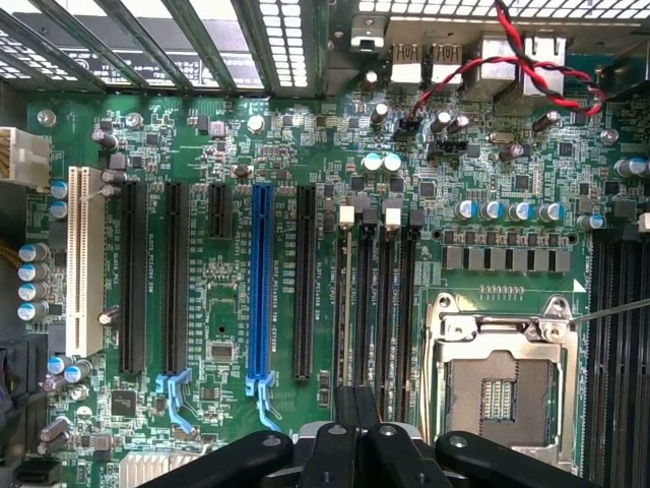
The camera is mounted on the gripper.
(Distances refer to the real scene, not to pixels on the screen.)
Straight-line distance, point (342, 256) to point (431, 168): 0.060 m.
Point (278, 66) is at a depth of 0.158 m.
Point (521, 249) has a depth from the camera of 0.189 m.
